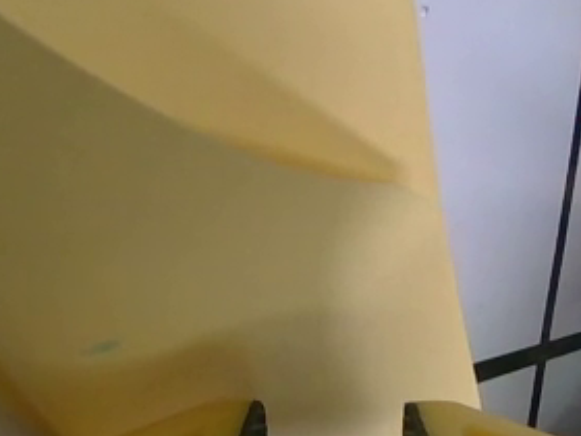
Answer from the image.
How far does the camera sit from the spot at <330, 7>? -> 98 mm.
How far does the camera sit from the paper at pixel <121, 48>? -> 79 mm.
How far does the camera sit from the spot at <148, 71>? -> 81 mm.
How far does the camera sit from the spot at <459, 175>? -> 127 mm.
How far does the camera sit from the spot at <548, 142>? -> 147 mm.
